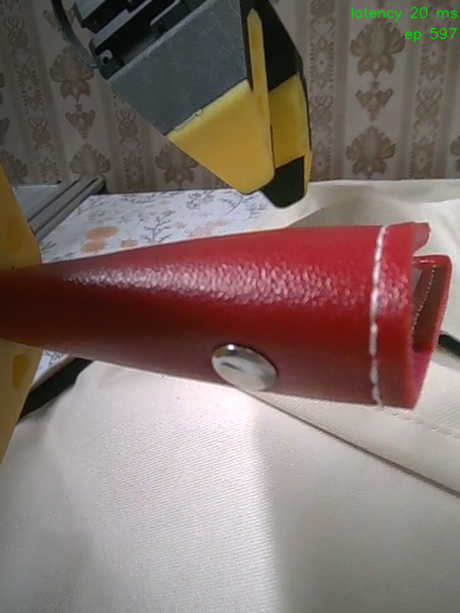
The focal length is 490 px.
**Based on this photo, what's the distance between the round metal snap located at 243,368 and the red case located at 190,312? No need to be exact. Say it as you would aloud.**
Eight millimetres.

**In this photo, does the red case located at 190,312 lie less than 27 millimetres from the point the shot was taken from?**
No.

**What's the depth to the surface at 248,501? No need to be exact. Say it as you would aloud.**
One hundred eighty-one millimetres.

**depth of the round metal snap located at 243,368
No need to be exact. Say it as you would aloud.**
Fifty-three millimetres.

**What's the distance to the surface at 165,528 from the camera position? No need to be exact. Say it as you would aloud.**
One hundred eighty-seven millimetres.

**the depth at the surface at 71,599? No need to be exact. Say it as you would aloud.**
One hundred seventy-two millimetres.

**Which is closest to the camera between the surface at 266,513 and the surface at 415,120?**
The surface at 266,513.

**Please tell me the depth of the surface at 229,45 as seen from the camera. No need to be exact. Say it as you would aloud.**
One hundred sixty-four millimetres.

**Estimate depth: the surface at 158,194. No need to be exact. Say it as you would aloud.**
Six hundred sixty-six millimetres.

